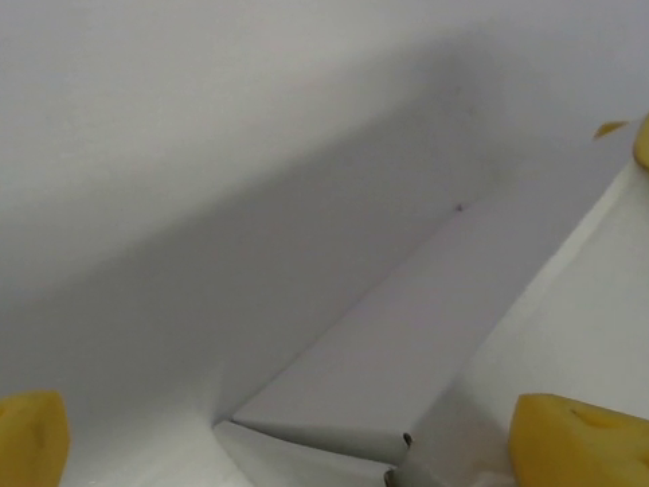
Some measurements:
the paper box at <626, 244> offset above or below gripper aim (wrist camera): Up: 1.2 centimetres.
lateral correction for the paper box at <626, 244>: Right.
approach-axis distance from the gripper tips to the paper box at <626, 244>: 4.3 centimetres.
